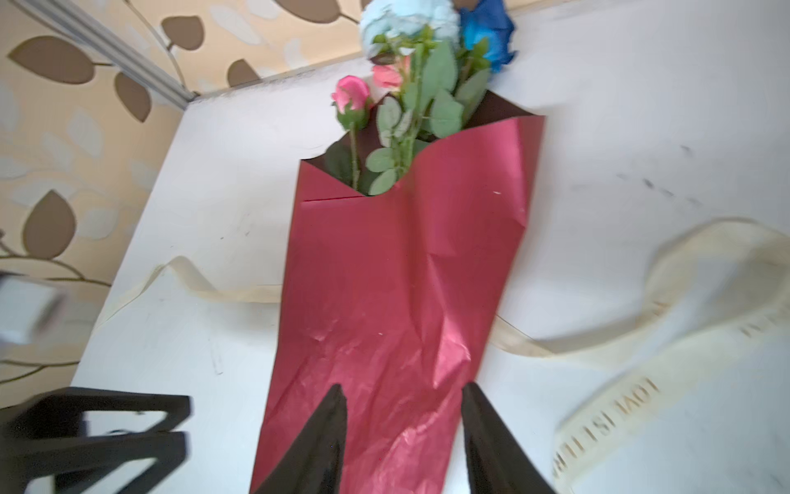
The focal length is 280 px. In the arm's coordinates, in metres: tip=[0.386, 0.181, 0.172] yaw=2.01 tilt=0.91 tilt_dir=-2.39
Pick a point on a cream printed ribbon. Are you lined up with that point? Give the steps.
Cream printed ribbon: pixel (668, 372)
Spot straight below the gripper: (461, 377)
Error right in the picture ≈ 0.134 m
Error up in the picture ≈ 0.001 m
Picture right, in the arm's axes = (cos(yaw), sin(yaw)) = (cos(2.01), sin(2.01)) = (-0.425, 0.905)
Picture up, in the arm's axes = (-sin(yaw), cos(yaw)) = (-0.905, -0.425)
Move = error right × picture right + error up × picture up = 0.134 × (-0.425, 0.905) + 0.001 × (-0.905, -0.425) = (-0.058, 0.121) m
New position = tip + move = (0.386, 0.181) + (-0.058, 0.121) = (0.328, 0.302) m
Length of the move = √((-0.058)² + 0.121²) = 0.134 m
Lined up (within 0.02 m)? 0.134 ≥ 0.02, so no
